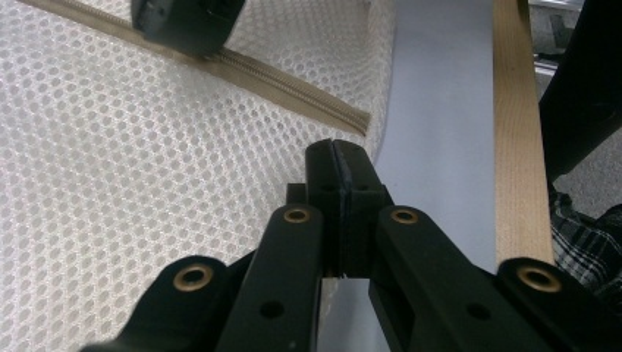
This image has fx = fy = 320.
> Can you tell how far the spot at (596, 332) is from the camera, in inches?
1.7 in
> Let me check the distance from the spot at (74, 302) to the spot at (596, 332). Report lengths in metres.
0.118 m
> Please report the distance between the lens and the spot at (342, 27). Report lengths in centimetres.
15.0 cm
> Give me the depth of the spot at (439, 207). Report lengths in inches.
4.5 in
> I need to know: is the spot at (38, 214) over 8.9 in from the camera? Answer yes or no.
no
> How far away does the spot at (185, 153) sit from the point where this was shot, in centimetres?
11.3 cm
